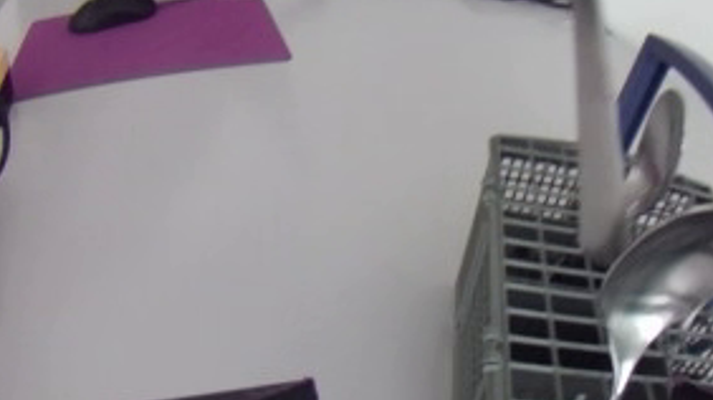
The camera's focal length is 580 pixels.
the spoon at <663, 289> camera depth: 17.1 cm
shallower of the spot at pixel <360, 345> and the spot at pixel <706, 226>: the spot at pixel <706, 226>
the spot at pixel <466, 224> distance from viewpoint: 45.1 cm
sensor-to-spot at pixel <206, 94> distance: 58.0 cm
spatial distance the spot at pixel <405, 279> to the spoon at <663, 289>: 23.8 cm
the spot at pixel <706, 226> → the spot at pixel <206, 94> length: 51.1 cm
